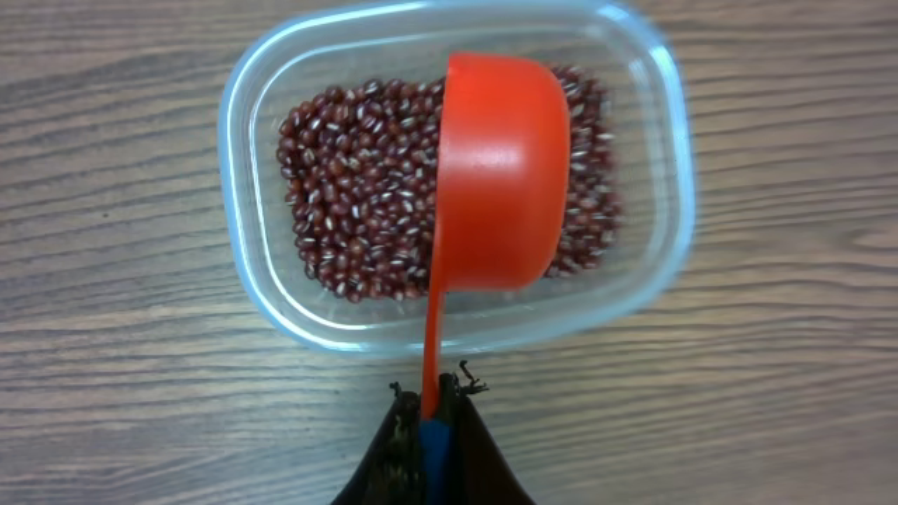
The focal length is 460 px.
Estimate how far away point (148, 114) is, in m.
0.21
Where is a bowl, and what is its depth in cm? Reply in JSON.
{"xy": [313, 42], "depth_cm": 14.8}
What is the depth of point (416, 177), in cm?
18.6
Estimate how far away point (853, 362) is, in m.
0.24
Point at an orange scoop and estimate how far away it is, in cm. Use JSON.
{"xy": [507, 121], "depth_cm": 9.8}
